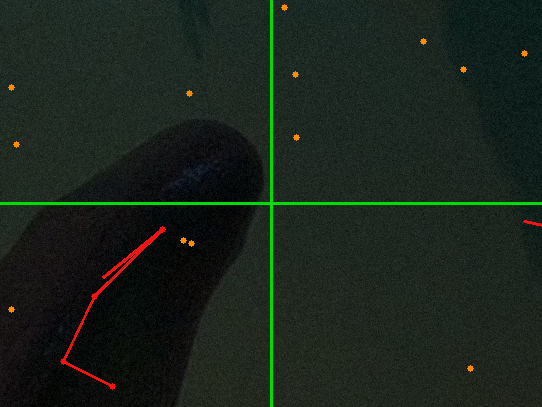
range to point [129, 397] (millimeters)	79
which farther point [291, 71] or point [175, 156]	point [291, 71]
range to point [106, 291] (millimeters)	73
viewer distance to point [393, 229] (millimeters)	295
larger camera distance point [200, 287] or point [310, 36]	point [310, 36]
